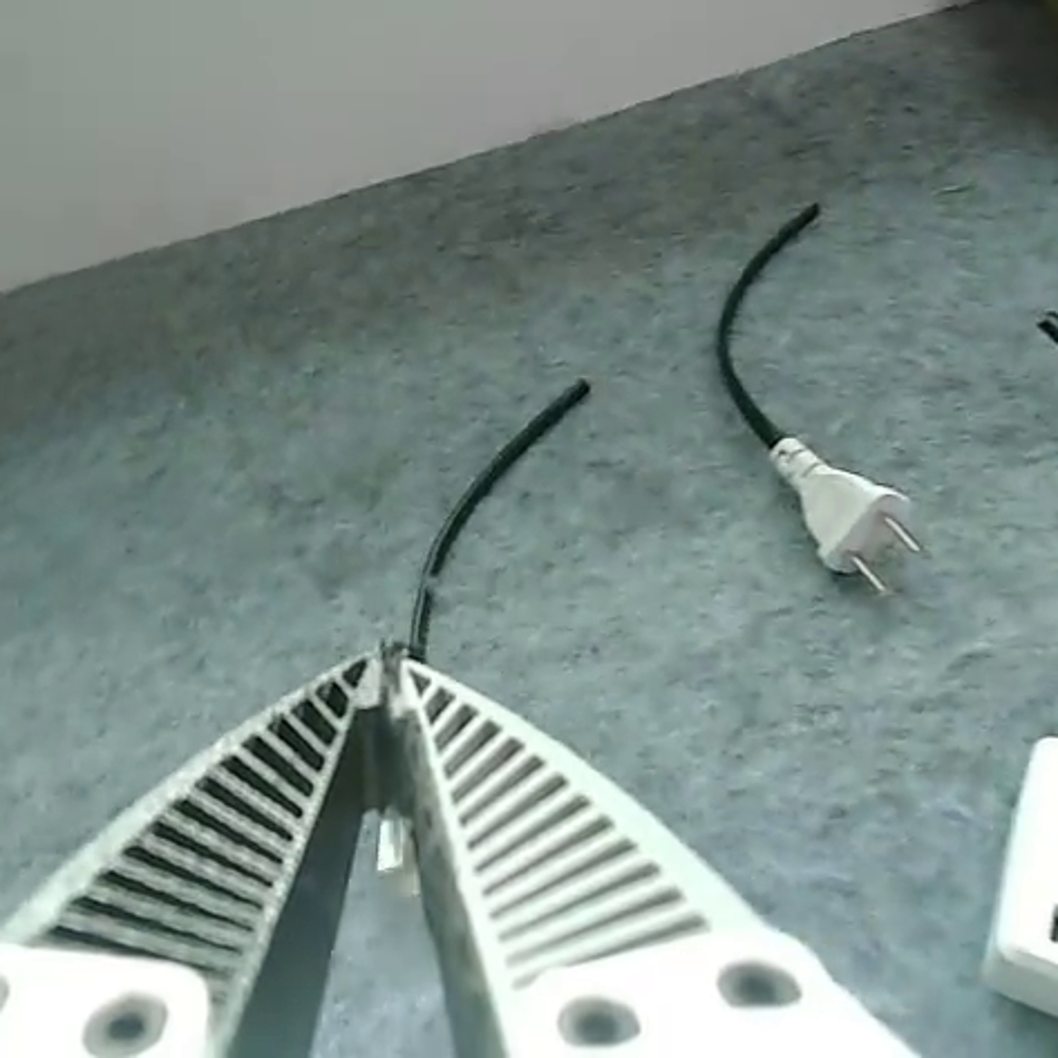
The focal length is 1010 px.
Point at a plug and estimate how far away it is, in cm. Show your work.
Pixel: (855, 520)
Edge pixels: (818, 552), (858, 477)
Apparent size = √((858 - 818)² + (552 - 477)²) = 85 px
Real size ≈ 2.1 cm
Depth = focal length × real size / apparent size = 1010 × 2.1 / 85 = 25.0 cm
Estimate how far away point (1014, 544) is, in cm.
25.0
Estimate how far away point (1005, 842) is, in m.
0.208
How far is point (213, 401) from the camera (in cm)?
37.9
